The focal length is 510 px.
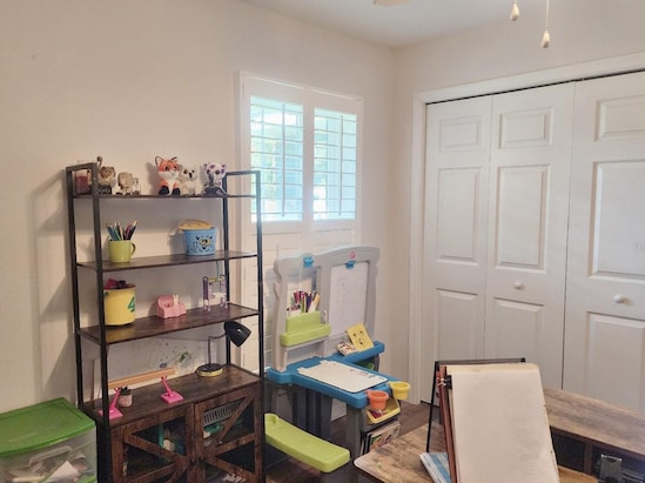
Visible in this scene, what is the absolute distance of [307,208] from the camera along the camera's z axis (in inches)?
118

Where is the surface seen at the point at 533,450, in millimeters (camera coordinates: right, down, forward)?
(544, 540, 1322)

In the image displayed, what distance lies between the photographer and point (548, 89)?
2872mm

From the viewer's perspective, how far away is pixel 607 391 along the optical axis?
9.00ft

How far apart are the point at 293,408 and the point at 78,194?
1.66 metres

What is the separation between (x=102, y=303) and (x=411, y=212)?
86.6 inches

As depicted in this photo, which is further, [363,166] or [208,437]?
[363,166]

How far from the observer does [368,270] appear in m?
3.20

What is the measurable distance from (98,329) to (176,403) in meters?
0.45

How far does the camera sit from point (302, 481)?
8.53 feet

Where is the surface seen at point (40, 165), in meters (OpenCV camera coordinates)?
(-1.13, -0.31, 1.99)

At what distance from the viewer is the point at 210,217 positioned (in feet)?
8.31

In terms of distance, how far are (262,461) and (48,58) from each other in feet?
6.63

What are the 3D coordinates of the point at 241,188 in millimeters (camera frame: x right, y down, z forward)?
(-424, -275, 2623)

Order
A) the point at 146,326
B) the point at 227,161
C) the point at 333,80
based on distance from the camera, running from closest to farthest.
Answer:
the point at 146,326
the point at 227,161
the point at 333,80

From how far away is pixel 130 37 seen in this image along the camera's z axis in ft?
7.27

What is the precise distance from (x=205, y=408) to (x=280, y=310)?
0.69 m

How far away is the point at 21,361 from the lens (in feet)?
6.50

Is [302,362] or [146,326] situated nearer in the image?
[146,326]

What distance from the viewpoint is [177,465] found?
6.86ft

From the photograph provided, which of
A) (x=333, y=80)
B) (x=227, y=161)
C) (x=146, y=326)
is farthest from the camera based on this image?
(x=333, y=80)

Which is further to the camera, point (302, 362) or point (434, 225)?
point (434, 225)

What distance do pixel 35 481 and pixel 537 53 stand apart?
10.2 ft
